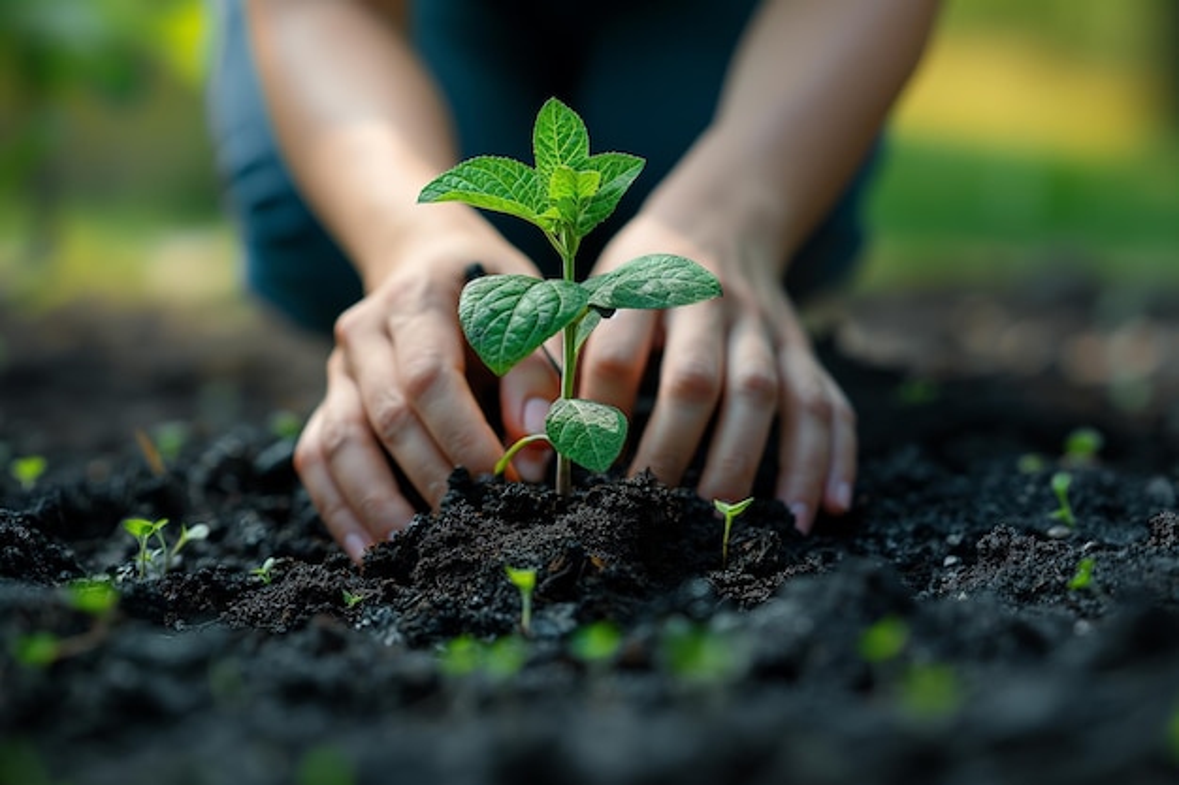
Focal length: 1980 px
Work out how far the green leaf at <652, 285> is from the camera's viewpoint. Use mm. 814
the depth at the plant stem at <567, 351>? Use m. 0.841
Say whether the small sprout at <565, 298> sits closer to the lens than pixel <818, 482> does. yes
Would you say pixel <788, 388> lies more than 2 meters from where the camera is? no
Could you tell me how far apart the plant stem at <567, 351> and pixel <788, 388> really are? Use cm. 15.3
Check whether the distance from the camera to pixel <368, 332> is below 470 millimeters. no
